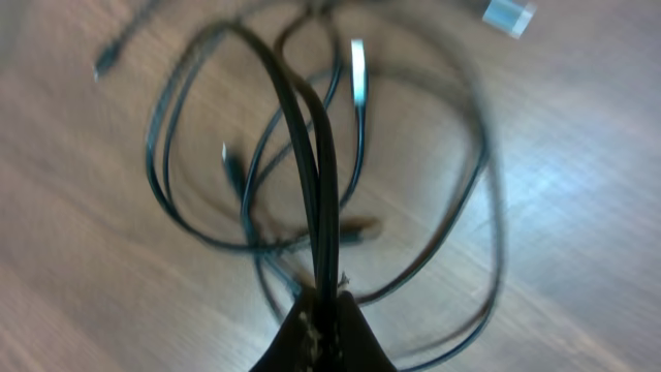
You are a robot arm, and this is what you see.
I want to know how far pixel (x=294, y=317) is from the silver plug @ (x=359, y=70).
7.8 in
Tell me the distance between pixel (x=607, y=237) and pixel (x=224, y=259).
10.9 in
Range to the silver plug @ (x=359, y=70)?
9.3 in
Which is nearest the camera out of pixel (x=224, y=259) and pixel (x=636, y=111)?
pixel (x=636, y=111)
What's the length of the vector from pixel (x=494, y=66) to pixel (x=636, y=111)?
3.5 in
